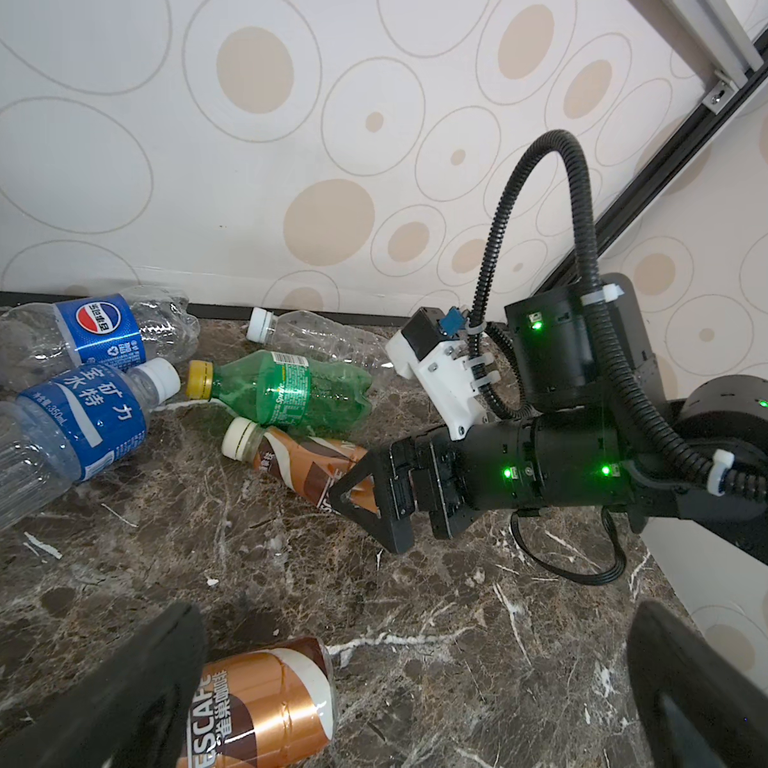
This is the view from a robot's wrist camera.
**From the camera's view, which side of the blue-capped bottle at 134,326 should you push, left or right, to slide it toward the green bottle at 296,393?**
left

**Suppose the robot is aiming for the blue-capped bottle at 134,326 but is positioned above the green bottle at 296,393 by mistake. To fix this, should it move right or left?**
left

